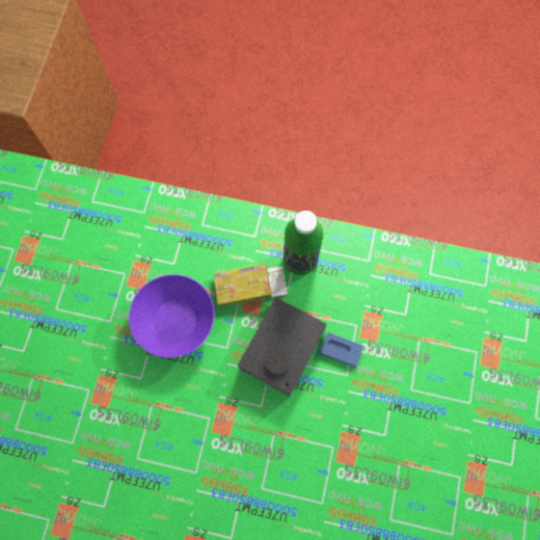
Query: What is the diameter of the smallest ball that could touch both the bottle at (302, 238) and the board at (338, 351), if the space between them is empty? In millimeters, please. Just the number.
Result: 104
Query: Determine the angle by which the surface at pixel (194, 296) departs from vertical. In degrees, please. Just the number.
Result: 42
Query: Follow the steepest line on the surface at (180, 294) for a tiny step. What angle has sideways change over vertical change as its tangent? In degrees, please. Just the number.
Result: 44
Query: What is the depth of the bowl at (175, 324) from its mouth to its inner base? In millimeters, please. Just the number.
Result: 38
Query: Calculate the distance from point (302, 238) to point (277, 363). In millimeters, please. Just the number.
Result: 193
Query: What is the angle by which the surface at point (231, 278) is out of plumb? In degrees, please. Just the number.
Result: 82
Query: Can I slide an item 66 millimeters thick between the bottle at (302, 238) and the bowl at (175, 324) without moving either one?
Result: Yes
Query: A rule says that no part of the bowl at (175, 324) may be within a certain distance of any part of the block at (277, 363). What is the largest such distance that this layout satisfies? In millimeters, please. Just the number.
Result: 61
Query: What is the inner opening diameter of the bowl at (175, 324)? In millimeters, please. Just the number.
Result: 129
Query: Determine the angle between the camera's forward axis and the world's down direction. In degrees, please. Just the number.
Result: 17
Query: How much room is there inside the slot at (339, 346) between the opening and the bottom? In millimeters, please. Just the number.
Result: 5
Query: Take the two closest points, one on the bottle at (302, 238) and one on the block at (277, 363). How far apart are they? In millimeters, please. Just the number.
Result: 59
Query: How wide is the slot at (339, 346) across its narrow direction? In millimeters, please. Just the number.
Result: 12
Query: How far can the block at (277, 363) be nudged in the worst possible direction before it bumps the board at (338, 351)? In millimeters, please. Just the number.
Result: 6
